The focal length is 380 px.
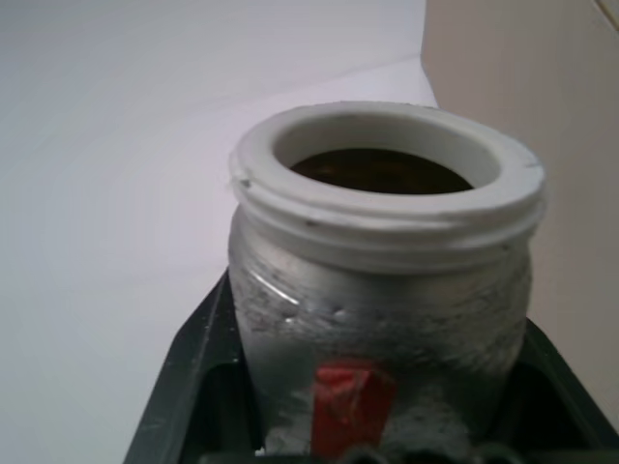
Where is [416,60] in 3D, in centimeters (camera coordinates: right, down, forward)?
(22.1, -36.3, 79.2)

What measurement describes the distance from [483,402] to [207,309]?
0.049 metres

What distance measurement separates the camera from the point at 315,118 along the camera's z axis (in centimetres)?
6.0

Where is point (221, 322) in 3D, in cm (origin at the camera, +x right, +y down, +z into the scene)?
(-1.5, 1.5, 6.5)

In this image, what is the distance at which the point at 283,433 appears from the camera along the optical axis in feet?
0.202

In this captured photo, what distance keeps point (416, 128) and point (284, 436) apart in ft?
0.179

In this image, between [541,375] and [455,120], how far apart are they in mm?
43

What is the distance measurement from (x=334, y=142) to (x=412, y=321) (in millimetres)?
31

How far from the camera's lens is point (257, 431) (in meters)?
0.064

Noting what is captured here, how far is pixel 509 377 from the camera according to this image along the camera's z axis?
2.50 inches

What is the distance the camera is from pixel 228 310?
66 millimetres

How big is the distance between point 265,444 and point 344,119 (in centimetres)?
5.7

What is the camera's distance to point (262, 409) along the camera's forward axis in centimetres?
6.2

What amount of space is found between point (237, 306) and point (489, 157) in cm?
4.5

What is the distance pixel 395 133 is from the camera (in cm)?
6.2

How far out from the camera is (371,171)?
0.066m

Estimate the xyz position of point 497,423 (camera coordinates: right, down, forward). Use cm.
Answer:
(3.2, 3.3, 6.5)

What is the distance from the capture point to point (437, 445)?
6.1 cm
